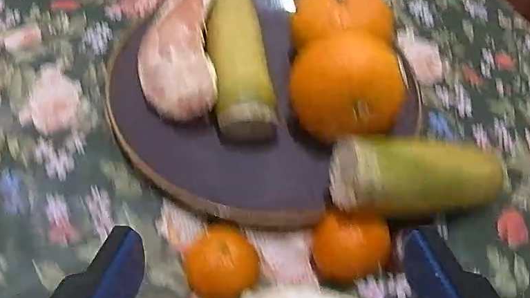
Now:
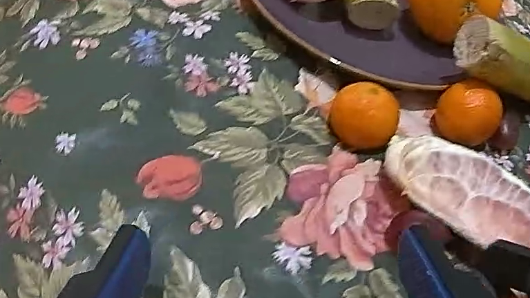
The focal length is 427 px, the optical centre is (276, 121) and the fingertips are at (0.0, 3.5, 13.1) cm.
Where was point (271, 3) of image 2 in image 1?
[135, 125]
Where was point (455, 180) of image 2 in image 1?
out of view
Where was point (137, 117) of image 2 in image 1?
[2, 274]
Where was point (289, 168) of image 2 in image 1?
out of view
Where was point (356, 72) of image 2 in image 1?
[218, 211]
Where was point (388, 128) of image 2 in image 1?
[245, 281]
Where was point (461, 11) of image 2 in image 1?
[350, 112]
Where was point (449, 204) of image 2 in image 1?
out of view
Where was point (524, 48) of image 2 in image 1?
[411, 168]
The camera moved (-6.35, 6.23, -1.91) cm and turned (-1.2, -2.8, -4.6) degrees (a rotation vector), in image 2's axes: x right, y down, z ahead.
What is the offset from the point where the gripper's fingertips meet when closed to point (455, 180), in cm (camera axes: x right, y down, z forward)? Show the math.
Match in image 1: out of view, so can't triangulate
Depth by eye: about 17.2 cm
Right of the camera: about 7.7 cm
Down from the camera: about 2.5 cm
Offset = (right, down, depth) - fingertips = (7.7, 2.5, 17.2) - (0.0, 3.5, 13.1) = (7.7, -1.0, 4.1) cm
Would closing now pinch that exact spot? no
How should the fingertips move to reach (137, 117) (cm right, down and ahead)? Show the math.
Match in image 1: (2, 274)
Lens distortion: too large to triangulate
Depth by eye: about 19.2 cm
Right of the camera: about -6.5 cm
Down from the camera: about -0.2 cm
Offset = (right, down, depth) - fingertips = (-6.5, -0.2, 19.2) - (0.0, 3.5, 13.1) = (-6.5, -3.7, 6.1) cm
Would closing now pinch that exact spot? no
